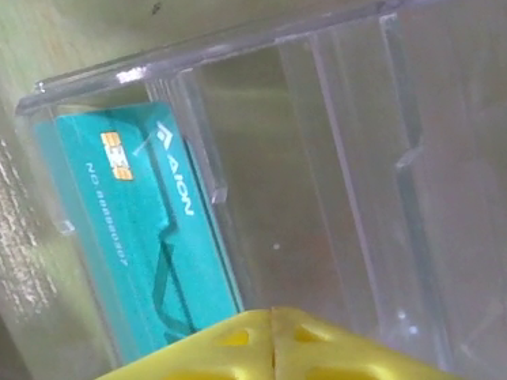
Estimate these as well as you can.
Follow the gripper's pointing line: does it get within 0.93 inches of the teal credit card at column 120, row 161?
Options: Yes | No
No
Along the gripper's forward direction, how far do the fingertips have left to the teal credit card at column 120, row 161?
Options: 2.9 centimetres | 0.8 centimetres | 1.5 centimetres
2.9 centimetres
